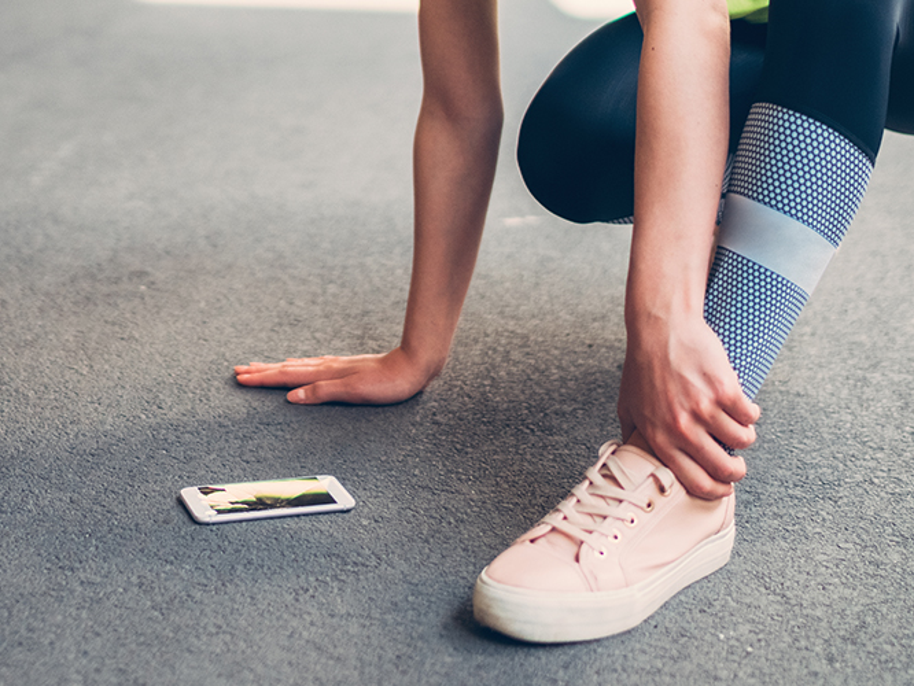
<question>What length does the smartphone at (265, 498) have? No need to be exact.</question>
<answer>approx. 14cm</answer>
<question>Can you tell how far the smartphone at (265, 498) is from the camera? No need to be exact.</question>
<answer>approx. 116cm</answer>
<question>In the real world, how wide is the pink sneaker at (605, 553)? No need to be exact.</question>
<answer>approx. 11cm</answer>
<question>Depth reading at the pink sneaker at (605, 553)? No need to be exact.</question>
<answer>approx. 102cm</answer>
